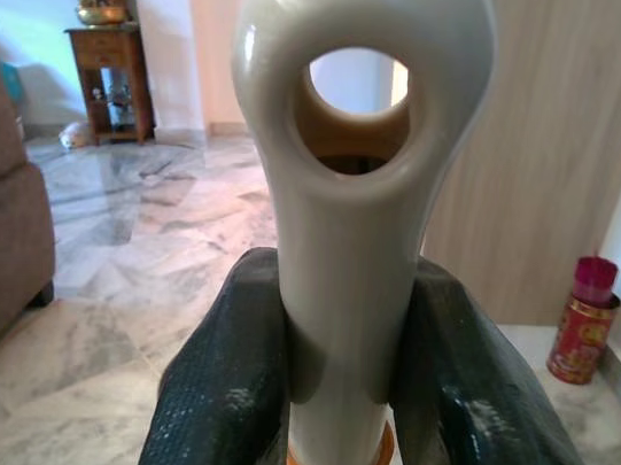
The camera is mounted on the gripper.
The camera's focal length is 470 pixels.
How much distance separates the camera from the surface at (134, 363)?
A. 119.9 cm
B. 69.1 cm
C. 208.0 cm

A

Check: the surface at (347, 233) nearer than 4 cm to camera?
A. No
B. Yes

A

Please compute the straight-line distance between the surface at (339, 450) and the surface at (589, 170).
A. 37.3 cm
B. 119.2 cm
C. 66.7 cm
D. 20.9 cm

B

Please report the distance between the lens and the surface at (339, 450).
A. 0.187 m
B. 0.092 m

B

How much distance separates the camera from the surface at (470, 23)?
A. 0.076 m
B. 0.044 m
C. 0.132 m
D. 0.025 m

A

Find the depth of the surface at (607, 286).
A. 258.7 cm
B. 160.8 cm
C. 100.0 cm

C

